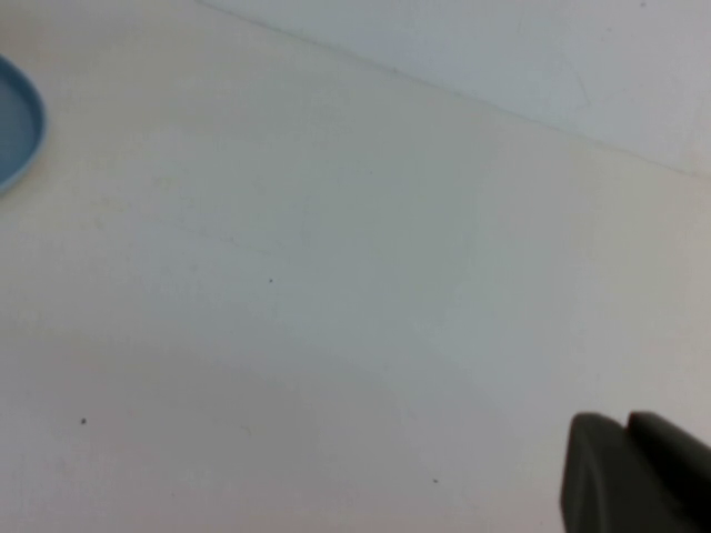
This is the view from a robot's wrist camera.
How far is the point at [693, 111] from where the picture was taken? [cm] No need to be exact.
It's roughly 59 cm from the lens.
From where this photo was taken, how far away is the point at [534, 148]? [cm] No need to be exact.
Roughly 56 cm from the viewpoint.
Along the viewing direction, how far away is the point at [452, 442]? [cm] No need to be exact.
Depth: 31 cm.
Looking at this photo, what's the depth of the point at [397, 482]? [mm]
Roughly 283 mm from the viewpoint.
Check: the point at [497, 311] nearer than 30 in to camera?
Yes
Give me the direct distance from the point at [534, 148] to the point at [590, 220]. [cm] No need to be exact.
My estimate is 9 cm.
